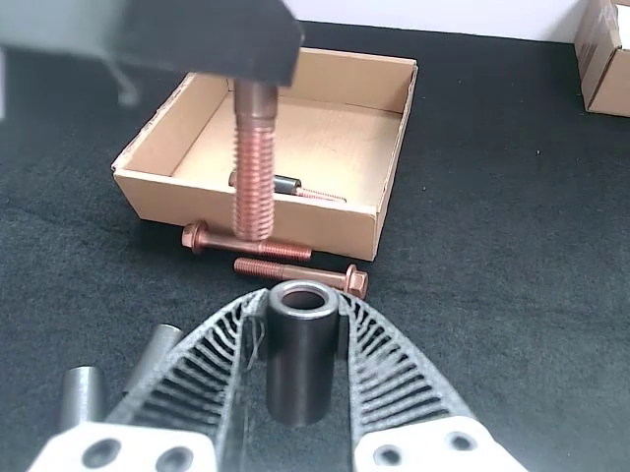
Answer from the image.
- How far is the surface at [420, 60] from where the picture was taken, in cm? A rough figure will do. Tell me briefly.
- The distance from the camera to the surface at [420, 60] is 41 centimetres.
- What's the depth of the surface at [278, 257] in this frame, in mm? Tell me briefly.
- The surface at [278, 257] is at a depth of 261 millimetres.
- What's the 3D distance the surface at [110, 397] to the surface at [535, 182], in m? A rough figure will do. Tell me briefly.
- From the surface at [110, 397] to the surface at [535, 182] it is 0.28 metres.
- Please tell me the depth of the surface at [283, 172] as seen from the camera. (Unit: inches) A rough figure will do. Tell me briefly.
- The depth of the surface at [283, 172] is 12 inches.
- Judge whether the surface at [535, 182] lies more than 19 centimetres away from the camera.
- yes
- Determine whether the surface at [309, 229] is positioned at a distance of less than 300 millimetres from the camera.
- yes
